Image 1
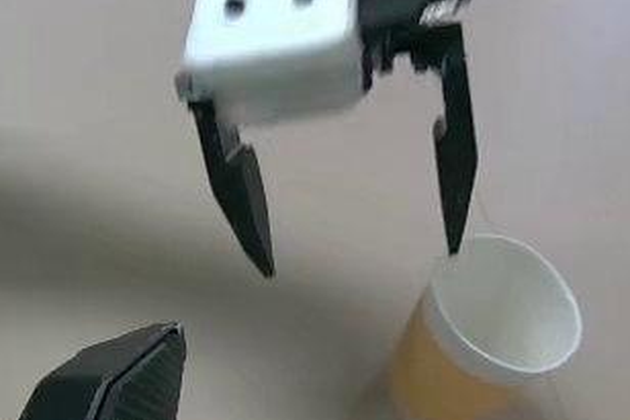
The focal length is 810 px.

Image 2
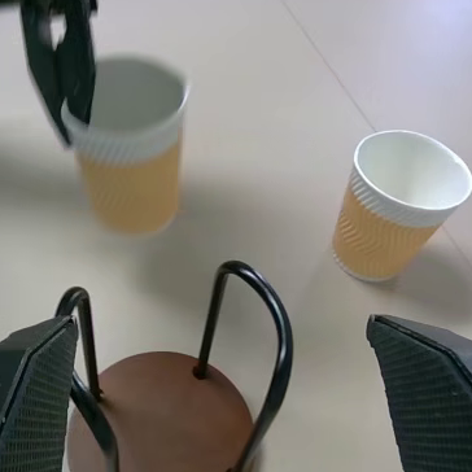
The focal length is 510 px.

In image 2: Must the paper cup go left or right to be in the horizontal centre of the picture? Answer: left
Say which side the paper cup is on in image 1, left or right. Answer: right
